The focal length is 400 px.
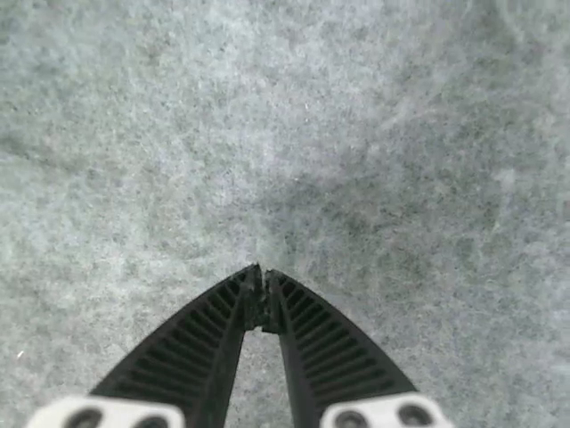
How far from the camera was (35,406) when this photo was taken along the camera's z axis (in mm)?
146

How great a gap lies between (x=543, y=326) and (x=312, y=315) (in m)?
0.092

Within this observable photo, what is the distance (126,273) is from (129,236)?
0.013 m

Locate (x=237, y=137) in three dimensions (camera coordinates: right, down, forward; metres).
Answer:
(-0.019, -0.026, 0.137)

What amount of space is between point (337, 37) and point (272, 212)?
0.062 meters

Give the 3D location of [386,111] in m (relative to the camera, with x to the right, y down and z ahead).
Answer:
(0.031, -0.035, 0.136)

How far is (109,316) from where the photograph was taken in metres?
0.143

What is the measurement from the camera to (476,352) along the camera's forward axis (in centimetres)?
14.5

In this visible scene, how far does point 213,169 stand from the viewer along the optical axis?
0.138 metres

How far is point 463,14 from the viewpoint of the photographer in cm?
13.3

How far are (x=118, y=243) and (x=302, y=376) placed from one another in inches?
3.35

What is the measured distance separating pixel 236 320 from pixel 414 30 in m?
0.108

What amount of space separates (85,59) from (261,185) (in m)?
0.072

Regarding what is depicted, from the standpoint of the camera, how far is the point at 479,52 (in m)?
0.134

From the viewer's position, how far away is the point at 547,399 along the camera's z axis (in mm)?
146

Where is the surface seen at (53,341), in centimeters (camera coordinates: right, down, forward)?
(-8.6, 4.5, 14.4)

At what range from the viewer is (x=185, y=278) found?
0.142m

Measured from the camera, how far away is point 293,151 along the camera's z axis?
13.7 centimetres
